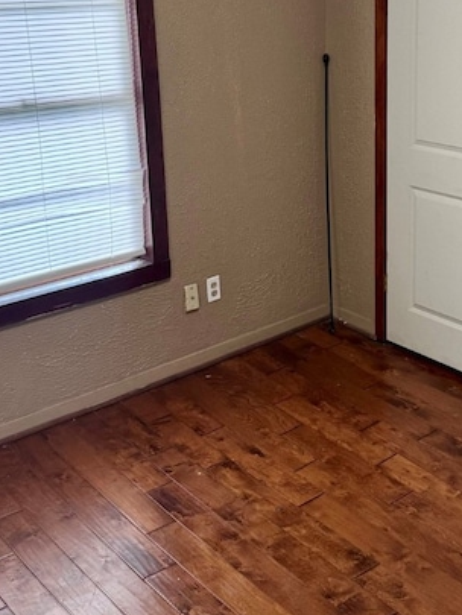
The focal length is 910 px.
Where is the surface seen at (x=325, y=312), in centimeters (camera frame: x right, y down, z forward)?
(47, 2, 448)

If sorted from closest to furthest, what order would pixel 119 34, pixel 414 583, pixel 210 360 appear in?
pixel 414 583, pixel 119 34, pixel 210 360

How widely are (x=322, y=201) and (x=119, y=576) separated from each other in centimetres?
203

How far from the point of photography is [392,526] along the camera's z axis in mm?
3022

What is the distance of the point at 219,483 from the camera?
3.30m

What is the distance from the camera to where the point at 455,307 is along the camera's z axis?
382cm

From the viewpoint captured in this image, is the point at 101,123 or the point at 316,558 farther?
the point at 101,123

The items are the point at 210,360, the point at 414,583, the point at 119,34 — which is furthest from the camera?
the point at 210,360

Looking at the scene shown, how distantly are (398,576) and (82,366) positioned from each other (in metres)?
1.52

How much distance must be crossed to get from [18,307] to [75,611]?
1140mm

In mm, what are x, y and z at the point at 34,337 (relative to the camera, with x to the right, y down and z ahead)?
(-745, 107, 3532)

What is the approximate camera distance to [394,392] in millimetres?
3818

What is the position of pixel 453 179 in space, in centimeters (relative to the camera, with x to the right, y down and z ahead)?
(91, -52, 363)

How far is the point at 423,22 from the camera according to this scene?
3514mm

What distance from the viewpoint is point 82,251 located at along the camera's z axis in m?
3.59

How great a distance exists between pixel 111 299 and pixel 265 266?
0.79 metres

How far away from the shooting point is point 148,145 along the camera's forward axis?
3.58 metres

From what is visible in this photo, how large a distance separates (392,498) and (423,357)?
1.03 metres

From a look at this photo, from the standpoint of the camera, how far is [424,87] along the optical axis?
3.61m

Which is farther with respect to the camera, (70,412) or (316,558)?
(70,412)

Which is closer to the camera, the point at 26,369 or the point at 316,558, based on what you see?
the point at 316,558

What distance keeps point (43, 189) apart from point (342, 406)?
4.82 feet

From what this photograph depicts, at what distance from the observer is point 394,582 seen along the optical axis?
9.12 ft
